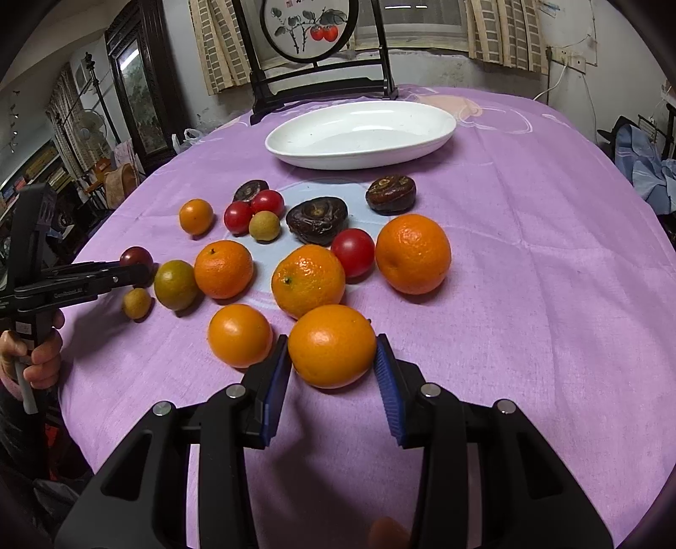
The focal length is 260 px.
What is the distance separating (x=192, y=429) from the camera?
0.201ft

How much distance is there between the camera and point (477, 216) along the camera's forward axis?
181mm

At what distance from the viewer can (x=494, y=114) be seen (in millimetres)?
335

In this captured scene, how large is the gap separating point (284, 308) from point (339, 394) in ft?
0.177

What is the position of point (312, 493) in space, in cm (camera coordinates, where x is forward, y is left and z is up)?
(8.1, 0.9, -9.2)

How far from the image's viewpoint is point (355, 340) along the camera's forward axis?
10.3 cm

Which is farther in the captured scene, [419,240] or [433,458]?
[419,240]

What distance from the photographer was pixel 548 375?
0.297 ft

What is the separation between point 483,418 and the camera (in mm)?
65

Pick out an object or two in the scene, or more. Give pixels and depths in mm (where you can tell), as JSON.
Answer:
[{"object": "plum", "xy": [135, 255], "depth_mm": 191}, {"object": "orange", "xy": [332, 346], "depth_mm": 100}, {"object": "white oval dish", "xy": [359, 133], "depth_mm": 331}, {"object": "black-framed round painted screen", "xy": [310, 31]}]

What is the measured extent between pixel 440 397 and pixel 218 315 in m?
0.112

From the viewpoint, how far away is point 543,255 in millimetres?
140

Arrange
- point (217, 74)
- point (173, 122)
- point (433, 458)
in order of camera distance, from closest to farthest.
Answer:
point (433, 458)
point (217, 74)
point (173, 122)

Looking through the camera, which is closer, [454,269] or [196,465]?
[196,465]

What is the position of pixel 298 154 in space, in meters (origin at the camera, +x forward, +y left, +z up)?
(0.234, 0.035, 0.119)

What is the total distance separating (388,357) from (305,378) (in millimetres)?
37

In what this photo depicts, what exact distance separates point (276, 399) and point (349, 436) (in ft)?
0.133

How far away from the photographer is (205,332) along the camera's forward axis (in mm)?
156
